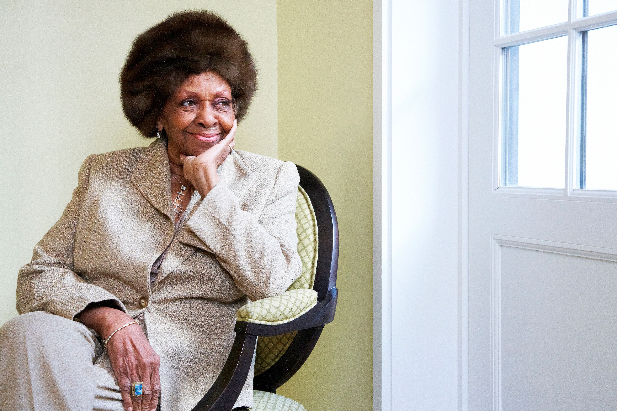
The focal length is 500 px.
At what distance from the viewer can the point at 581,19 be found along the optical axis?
4.29ft

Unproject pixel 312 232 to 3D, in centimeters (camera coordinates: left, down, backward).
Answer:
(-1, 8, -144)

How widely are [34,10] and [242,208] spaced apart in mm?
1076

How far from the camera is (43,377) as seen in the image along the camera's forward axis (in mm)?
955

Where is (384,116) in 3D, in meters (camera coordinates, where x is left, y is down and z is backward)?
(-0.23, -0.27, -1.53)

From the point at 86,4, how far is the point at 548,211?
5.55 ft

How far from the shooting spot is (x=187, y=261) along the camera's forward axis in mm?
1320

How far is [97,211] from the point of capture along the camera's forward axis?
1.35 m

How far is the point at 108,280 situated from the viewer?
1339 millimetres

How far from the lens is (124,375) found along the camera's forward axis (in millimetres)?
1127

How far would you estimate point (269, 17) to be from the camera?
2.12 m

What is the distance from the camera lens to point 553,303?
54.7 inches

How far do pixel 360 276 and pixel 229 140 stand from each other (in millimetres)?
631

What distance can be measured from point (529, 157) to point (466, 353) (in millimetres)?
662

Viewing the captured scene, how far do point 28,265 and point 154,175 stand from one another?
397 mm

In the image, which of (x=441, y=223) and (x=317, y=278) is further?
(x=441, y=223)

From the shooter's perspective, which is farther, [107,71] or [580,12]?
[107,71]

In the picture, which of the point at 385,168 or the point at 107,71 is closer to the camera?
the point at 385,168

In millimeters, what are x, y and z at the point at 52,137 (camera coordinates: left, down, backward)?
(920, -246, -1780)

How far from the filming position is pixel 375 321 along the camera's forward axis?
1.57 meters

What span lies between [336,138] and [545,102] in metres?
0.68
